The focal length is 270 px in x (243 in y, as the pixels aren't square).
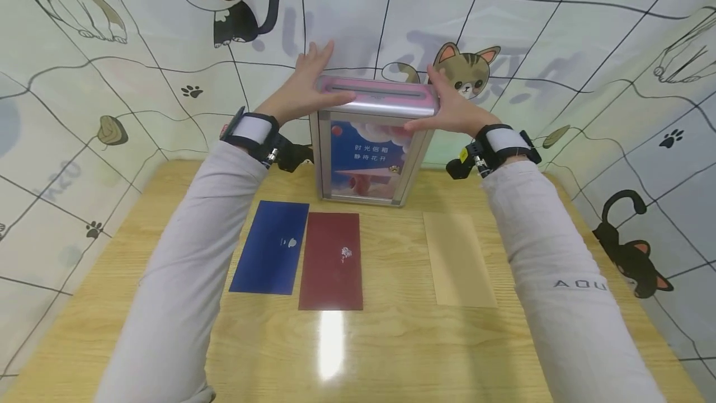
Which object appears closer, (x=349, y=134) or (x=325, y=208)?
(x=349, y=134)

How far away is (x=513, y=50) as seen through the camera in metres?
0.42

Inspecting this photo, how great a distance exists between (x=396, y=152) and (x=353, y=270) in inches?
9.84

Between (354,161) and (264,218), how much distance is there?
23.3cm

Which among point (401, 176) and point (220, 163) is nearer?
point (220, 163)

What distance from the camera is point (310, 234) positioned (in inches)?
21.11

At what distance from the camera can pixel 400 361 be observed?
16.04 inches

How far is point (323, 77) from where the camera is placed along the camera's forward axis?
0.42 metres

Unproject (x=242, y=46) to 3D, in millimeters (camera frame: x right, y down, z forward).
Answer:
(-172, -269, 412)

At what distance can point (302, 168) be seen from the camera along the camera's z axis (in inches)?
26.41

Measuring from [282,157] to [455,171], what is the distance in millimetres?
241

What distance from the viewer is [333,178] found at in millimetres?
529

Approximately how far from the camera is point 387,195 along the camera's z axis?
55.5 centimetres

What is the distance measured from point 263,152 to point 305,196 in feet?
0.95

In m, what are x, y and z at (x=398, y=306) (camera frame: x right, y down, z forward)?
(0.076, 0.198, 0.455)

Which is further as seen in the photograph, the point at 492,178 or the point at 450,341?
the point at 450,341

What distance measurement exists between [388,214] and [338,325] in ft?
0.88

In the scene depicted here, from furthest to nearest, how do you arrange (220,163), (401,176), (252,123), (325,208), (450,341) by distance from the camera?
1. (325,208)
2. (401,176)
3. (450,341)
4. (252,123)
5. (220,163)

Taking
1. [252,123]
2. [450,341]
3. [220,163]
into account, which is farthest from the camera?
[450,341]

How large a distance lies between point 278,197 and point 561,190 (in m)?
0.69

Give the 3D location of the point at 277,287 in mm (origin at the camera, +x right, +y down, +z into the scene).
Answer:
(-134, 165, 467)

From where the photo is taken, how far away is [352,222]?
565 mm

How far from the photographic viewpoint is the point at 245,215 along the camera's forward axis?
29.5cm
